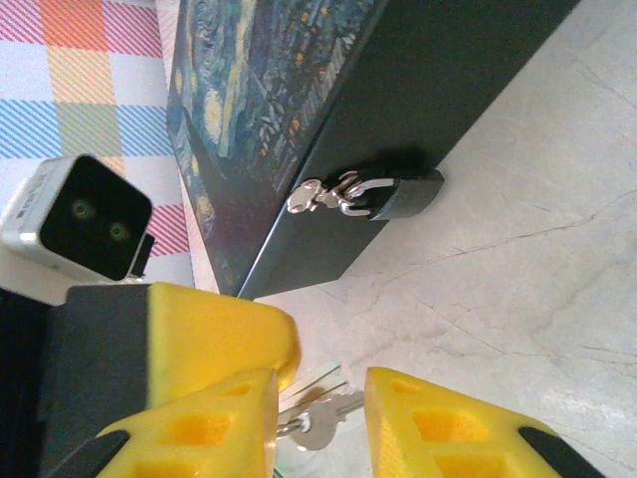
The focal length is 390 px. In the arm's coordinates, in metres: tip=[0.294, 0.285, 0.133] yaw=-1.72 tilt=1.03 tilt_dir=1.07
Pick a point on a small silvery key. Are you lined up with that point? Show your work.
Small silvery key: at (319, 425)
Going straight down, the gripper lands at: (570, 299)
Error right in the image ≈ -0.012 m
Error up in the image ≈ -0.020 m
Image right, in the arm's axes = (cos(yaw), sin(yaw)) = (cos(-1.72), sin(-1.72)) = (-0.149, -0.989)
Image up, in the arm's axes = (-sin(yaw), cos(yaw)) = (0.989, -0.149)
Move = error right × image right + error up × image up = -0.012 × (-0.149, -0.989) + (-0.020) × (0.989, -0.149) = (-0.018, 0.015) m
Target = tip + move = (0.294, 0.285) + (-0.018, 0.015) = (0.276, 0.300) m
Length of the move = √((-0.018)² + 0.015²) = 0.023 m
Lined up (within 0.02 m)? 0.023 ≥ 0.02, so no
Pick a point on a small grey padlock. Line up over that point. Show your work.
Small grey padlock: at (403, 195)
Going straight down, the gripper lands at: (570, 299)
Error right in the image ≈ -0.063 m
Error up in the image ≈ 0.040 m
Image right, in the arm's axes = (cos(yaw), sin(yaw)) = (cos(-1.72), sin(-1.72)) = (-0.149, -0.989)
Image up, in the arm's axes = (-sin(yaw), cos(yaw)) = (0.989, -0.149)
Move = error right × image right + error up × image up = -0.063 × (-0.149, -0.989) + 0.040 × (0.989, -0.149) = (0.049, 0.056) m
Target = tip + move = (0.294, 0.285) + (0.049, 0.056) = (0.343, 0.341) m
Length of the move = √(0.049² + 0.056²) = 0.074 m
Lined up to begin with (within 0.02 m)? 0.074 ≥ 0.02, so no
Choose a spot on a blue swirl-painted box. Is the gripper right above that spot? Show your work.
Blue swirl-painted box: at (260, 90)
Going straight down, the gripper lands at: (570, 299)
Error right in the image ≈ -0.094 m
Error up in the image ≈ 0.088 m
Image right, in the arm's axes = (cos(yaw), sin(yaw)) = (cos(-1.72), sin(-1.72)) = (-0.149, -0.989)
Image up, in the arm's axes = (-sin(yaw), cos(yaw)) = (0.989, -0.149)
Move = error right × image right + error up × image up = -0.094 × (-0.149, -0.989) + 0.088 × (0.989, -0.149) = (0.101, 0.080) m
Target = tip + move = (0.294, 0.285) + (0.101, 0.080) = (0.395, 0.365) m
Length of the move = √(0.101² + 0.080²) = 0.129 m
Lined up (within 0.02 m)? 0.129 ≥ 0.02, so no
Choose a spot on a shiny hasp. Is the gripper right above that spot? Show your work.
Shiny hasp: at (323, 195)
Going straight down, the gripper lands at: (570, 299)
Error right in the image ≈ -0.071 m
Error up in the image ≈ 0.041 m
Image right, in the arm's axes = (cos(yaw), sin(yaw)) = (cos(-1.72), sin(-1.72)) = (-0.149, -0.989)
Image up, in the arm's axes = (-sin(yaw), cos(yaw)) = (0.989, -0.149)
Move = error right × image right + error up × image up = -0.071 × (-0.149, -0.989) + 0.041 × (0.989, -0.149) = (0.051, 0.064) m
Target = tip + move = (0.294, 0.285) + (0.051, 0.064) = (0.345, 0.349) m
Length of the move = √(0.051² + 0.064²) = 0.082 m
Lined up (within 0.02 m)? 0.082 ≥ 0.02, so no
